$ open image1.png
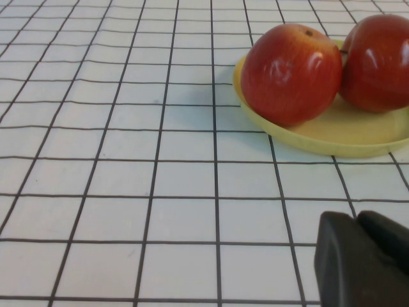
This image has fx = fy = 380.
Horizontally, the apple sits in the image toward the right.
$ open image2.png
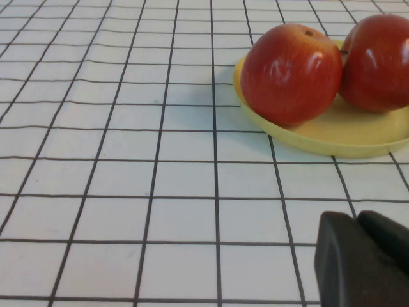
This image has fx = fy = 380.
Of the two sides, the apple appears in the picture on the right.
